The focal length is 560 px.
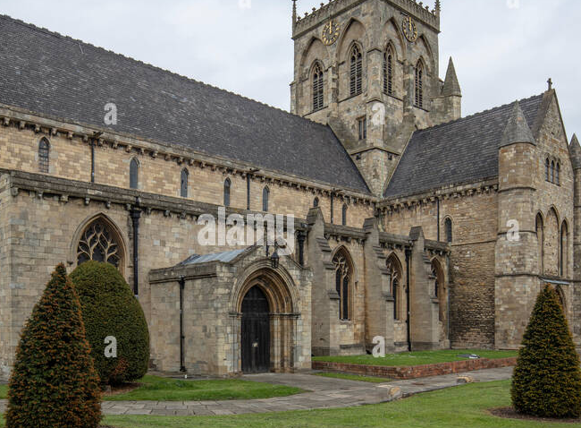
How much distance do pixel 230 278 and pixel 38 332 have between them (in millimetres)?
10110

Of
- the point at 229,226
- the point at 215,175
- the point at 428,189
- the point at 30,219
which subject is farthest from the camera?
the point at 428,189

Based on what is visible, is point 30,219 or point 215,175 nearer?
point 30,219

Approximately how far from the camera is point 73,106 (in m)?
25.1

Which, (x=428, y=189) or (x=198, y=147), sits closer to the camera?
(x=198, y=147)

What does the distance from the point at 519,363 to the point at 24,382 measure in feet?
35.5

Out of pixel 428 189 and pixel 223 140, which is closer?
pixel 223 140

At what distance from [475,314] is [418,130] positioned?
16603mm

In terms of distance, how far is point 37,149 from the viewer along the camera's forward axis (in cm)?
2296

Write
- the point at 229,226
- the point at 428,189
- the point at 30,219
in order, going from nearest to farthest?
the point at 30,219
the point at 229,226
the point at 428,189

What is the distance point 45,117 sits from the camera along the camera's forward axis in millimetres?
22956

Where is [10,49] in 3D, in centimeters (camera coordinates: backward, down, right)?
(-2546, -740, -1275)

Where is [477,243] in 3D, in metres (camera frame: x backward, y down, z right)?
(-34.83, 1.91, 11.15)

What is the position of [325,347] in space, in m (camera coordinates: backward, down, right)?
(-25.64, 6.19, 1.59)

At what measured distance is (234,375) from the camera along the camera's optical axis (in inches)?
745

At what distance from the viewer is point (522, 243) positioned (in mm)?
32636

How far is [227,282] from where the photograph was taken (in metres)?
19.2

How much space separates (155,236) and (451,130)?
2653cm

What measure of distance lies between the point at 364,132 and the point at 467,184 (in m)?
10.1

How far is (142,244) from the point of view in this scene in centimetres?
2118

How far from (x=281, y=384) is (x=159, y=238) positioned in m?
7.88

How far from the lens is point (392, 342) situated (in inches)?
1154

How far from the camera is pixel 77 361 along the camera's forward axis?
376 inches
